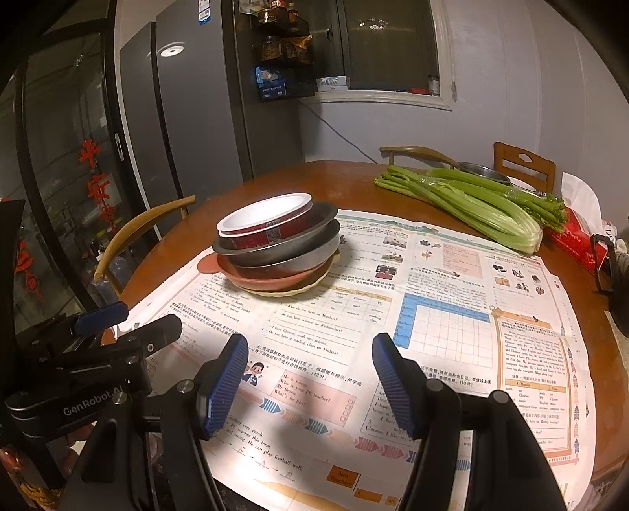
Depth to pixel 375,248, please. I need it in centimeters. 33.3
Identify the one closer to the camera: pixel 363,118 or pixel 355,201. pixel 355,201
How far away from the viewer does pixel 184,341 sit? I need it in centimeters. 22.7
Which of these two is further from the camera: pixel 500,343, pixel 374,210? pixel 374,210
i need the depth for pixel 354,471
I need it in centimeters. 12.6
What's the length of the vector from pixel 355,201 to pixel 363,118? I need it in centimeters. 108.3
